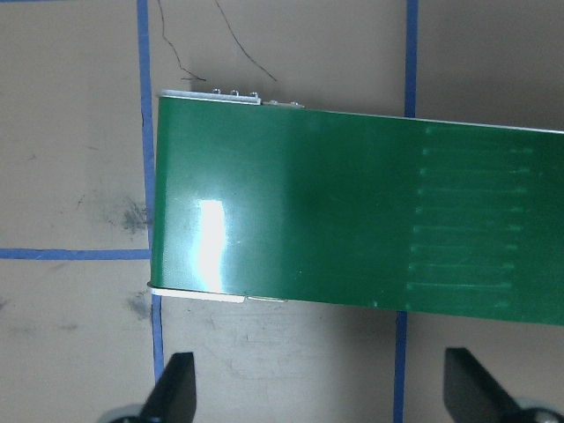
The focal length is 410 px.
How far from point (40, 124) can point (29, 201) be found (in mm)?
76

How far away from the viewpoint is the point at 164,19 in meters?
0.372

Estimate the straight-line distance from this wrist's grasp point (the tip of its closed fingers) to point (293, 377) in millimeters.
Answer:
273

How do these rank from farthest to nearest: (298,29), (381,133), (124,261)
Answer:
(124,261) > (298,29) > (381,133)

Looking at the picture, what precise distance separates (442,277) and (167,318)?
263mm

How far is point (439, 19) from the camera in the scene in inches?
14.33

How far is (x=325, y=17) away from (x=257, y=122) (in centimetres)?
13.2

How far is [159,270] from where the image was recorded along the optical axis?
0.327 meters

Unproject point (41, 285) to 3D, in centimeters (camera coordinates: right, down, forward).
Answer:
(-24.5, 7.5, 40.8)

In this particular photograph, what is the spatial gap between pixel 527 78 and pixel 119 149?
383mm

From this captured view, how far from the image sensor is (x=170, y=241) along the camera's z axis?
12.78 inches

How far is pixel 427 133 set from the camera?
31.2 centimetres

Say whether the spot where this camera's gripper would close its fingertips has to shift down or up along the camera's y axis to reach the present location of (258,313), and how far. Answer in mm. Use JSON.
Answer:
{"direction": "down", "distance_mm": 43}

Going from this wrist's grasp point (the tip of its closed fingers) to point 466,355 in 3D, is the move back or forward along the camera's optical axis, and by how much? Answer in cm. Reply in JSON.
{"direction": "back", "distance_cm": 2.3}

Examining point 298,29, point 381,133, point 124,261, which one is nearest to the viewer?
point 381,133

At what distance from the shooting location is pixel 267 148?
31.6 cm

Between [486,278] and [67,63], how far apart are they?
414 millimetres

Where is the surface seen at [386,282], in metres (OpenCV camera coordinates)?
(0.079, 0.057, 0.322)

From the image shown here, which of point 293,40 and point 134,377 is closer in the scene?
point 293,40

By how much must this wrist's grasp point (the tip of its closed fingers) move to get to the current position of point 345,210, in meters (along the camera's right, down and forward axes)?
(0.035, -0.059, 0.160)

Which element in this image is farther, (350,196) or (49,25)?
(49,25)

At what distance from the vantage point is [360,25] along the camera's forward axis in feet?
1.204

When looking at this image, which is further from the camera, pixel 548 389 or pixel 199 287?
pixel 548 389

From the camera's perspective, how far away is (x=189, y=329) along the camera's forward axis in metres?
0.408

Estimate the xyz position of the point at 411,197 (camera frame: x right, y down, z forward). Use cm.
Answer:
(9.8, -1.0, 31.8)

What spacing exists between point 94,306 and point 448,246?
33.9 centimetres

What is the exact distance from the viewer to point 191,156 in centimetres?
31.7
